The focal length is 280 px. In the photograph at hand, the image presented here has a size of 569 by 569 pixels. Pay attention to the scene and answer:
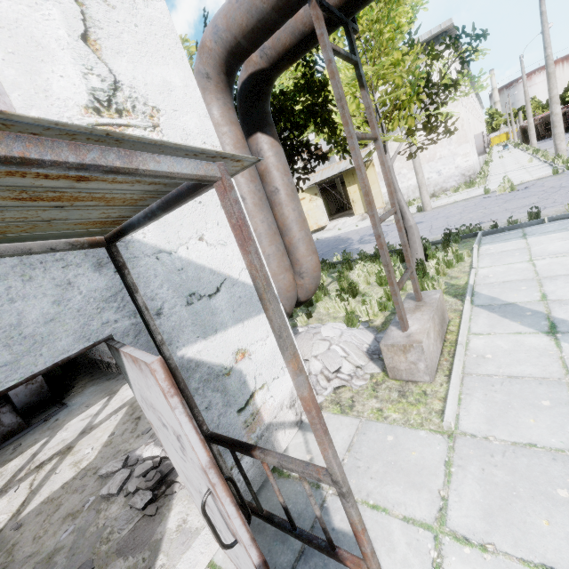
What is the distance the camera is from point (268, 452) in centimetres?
216

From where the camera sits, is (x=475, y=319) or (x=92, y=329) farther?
(x=475, y=319)

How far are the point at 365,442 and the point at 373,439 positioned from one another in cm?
10

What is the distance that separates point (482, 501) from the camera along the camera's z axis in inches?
91.6

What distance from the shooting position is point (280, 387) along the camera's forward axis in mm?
3676

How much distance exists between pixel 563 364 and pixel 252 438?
12.1 ft

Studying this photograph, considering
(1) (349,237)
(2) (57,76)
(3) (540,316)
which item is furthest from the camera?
(1) (349,237)

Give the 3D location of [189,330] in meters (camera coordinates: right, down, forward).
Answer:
(-0.93, 0.45, 2.80)

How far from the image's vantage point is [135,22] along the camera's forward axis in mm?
2793

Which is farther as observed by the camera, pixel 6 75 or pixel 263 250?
pixel 263 250

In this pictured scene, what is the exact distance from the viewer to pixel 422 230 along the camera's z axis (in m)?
12.4

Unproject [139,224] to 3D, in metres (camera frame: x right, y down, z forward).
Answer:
(-0.95, -0.39, 1.85)

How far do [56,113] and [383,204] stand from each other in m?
24.9

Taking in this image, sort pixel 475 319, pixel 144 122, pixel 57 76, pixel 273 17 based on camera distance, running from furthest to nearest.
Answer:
pixel 475 319, pixel 273 17, pixel 144 122, pixel 57 76

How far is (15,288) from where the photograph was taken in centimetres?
188

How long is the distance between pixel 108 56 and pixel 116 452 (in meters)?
5.33

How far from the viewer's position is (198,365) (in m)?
2.82

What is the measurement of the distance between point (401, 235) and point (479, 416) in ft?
8.68

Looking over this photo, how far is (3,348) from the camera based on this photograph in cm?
179

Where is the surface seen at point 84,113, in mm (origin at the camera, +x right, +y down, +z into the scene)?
(-1639, -1405, 2336)

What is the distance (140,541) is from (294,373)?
301cm

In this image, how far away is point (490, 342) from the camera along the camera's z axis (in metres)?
4.10

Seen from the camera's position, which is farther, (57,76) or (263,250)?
(263,250)
